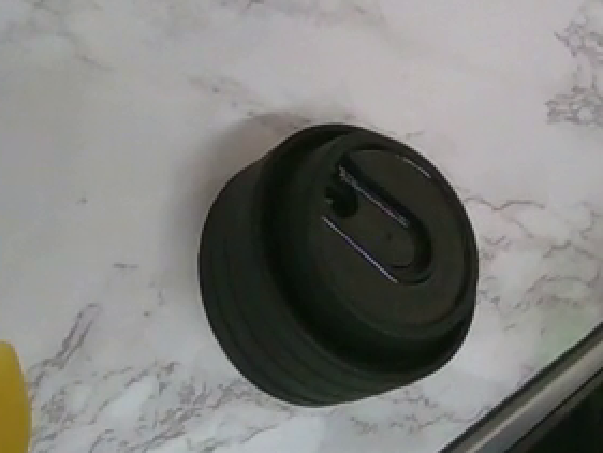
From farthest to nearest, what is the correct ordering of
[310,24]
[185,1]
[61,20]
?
[310,24]
[185,1]
[61,20]

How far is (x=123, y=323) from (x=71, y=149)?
5.6cm

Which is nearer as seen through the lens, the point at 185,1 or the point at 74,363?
the point at 74,363

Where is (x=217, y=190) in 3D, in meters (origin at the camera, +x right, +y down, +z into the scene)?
(-0.028, -0.013, 0.290)

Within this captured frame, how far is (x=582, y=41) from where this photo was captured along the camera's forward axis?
0.452 meters

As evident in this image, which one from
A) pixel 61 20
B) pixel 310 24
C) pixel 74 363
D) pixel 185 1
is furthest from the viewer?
pixel 310 24

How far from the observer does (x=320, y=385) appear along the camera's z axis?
10.52 inches

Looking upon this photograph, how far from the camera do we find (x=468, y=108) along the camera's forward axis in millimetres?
379

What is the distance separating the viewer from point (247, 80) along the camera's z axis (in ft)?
1.014

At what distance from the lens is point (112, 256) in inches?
10.33

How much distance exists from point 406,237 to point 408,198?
0.043ft

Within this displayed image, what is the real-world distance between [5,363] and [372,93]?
269 mm

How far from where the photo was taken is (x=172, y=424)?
26.1cm

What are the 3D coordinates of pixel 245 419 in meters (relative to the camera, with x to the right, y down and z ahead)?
(-0.017, 0.061, 0.276)

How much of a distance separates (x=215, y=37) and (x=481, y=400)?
0.577ft

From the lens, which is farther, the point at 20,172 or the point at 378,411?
the point at 378,411

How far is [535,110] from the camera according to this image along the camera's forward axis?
16.14 inches

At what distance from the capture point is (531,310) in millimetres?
370

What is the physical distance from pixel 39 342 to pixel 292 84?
136 mm

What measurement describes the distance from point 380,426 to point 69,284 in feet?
0.404

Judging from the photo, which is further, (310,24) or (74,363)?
(310,24)

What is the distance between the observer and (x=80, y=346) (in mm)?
250

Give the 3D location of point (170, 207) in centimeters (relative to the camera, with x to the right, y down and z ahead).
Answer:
(-4.3, -0.7, 27.8)
